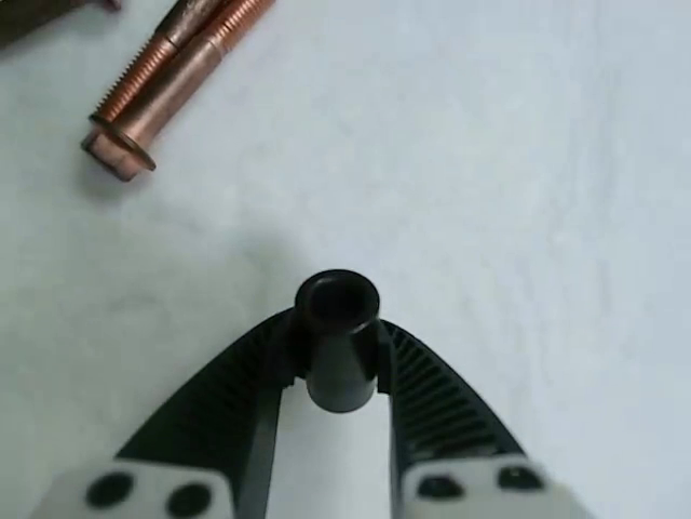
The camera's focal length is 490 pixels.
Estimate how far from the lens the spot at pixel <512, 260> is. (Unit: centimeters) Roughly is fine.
Approx. 15 cm
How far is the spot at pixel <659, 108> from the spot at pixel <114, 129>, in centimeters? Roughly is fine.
Approx. 16 cm
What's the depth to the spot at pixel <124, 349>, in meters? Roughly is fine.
Approx. 0.14 m
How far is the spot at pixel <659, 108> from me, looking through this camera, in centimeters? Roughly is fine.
Approx. 16 cm
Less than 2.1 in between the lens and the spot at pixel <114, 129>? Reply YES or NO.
NO
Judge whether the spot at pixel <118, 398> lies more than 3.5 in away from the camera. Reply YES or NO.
YES
